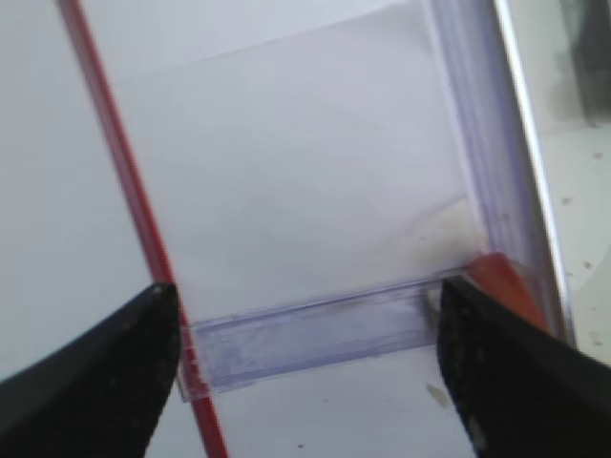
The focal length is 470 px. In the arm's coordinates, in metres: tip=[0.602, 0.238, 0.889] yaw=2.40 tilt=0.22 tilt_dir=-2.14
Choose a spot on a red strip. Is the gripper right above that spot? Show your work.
Red strip: pixel (86, 47)
Spot straight below the gripper: (315, 230)
Error right in the picture ~ -0.105 m
Error up in the picture ~ 0.087 m
Picture right, in the arm's axes = (cos(yaw), sin(yaw)) = (cos(2.40), sin(2.40)) = (-0.737, 0.675)
Picture up, in the arm's axes = (-sin(yaw), cos(yaw)) = (-0.675, -0.737)
Move = error right * picture right + error up * picture up = -0.105 * (-0.737, 0.675) + 0.087 * (-0.675, -0.737) = (0.019, -0.135) m
Goal = tip + move = (0.602, 0.238) + (0.019, -0.135) = (0.621, 0.103) m
Length of the move = sqrt(0.019**2 + (-0.135)**2) = 0.136 m
Lined up (within 0.02 m)? 0.136 >= 0.02, so no
